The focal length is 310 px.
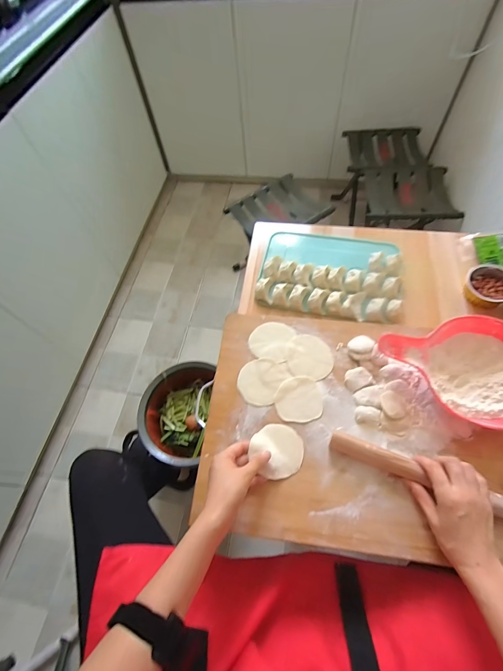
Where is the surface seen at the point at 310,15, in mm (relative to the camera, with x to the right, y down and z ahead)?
(202, -1089, 1067)

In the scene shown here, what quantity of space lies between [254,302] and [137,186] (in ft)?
4.019

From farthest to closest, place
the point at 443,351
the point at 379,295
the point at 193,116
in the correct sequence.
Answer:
the point at 193,116 > the point at 379,295 > the point at 443,351

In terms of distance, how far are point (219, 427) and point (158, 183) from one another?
1.537m

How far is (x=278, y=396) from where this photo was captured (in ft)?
1.672

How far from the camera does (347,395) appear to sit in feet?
1.650

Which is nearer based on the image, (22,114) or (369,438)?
(369,438)

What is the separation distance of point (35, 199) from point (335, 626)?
4.149 ft

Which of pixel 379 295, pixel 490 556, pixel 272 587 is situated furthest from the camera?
pixel 379 295

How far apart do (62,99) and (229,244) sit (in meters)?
0.755

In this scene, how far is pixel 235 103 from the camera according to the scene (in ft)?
4.418

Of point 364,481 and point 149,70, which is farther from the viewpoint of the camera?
point 149,70

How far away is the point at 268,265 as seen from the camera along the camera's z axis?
629 millimetres

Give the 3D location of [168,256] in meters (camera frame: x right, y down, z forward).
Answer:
(-0.384, -0.364, 1.451)

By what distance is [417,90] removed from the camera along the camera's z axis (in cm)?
113.9

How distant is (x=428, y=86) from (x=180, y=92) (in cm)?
98.9

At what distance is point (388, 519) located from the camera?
425mm

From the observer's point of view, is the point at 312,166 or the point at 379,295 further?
the point at 312,166

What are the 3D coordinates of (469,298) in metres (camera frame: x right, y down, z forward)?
(0.409, -0.069, 0.589)

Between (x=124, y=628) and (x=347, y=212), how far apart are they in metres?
1.610

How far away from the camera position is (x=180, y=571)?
323mm

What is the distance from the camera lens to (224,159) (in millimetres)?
1573

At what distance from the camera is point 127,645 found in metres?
0.280
